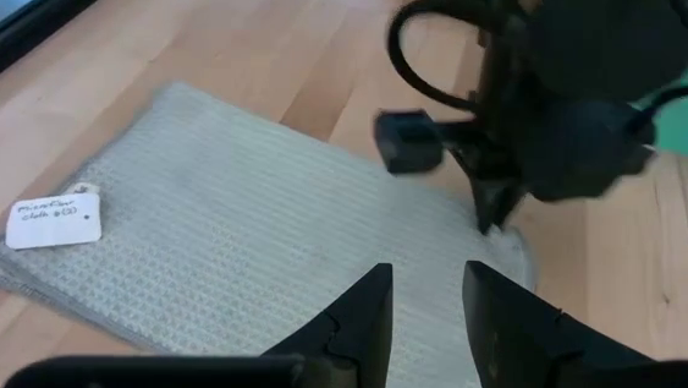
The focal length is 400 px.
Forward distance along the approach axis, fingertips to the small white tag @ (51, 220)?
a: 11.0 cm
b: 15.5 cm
b
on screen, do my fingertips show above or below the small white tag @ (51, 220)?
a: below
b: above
a
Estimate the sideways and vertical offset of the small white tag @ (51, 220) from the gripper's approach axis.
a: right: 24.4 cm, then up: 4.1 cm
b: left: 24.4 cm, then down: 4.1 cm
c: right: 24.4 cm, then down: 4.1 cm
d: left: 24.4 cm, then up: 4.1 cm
b
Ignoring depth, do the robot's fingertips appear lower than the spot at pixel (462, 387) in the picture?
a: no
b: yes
a
